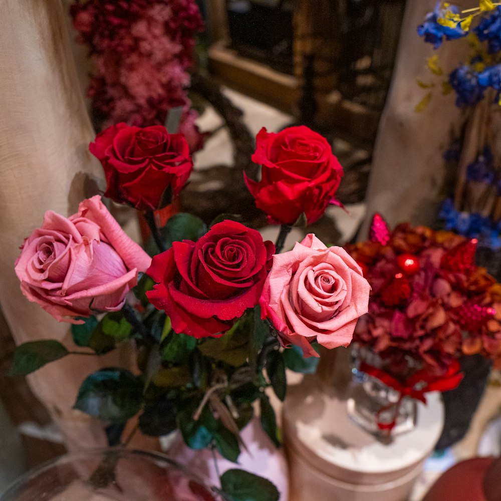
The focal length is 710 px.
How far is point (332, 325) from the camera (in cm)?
38.3
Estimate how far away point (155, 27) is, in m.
0.626
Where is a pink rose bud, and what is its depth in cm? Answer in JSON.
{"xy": [79, 263], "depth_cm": 40.5}
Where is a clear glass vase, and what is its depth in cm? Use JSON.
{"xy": [378, 402], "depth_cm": 63.8}
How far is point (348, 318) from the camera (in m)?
0.386
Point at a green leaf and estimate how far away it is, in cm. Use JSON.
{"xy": [110, 395], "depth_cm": 52.2}
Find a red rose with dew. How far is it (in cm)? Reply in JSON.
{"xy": [210, 279], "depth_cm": 39.1}
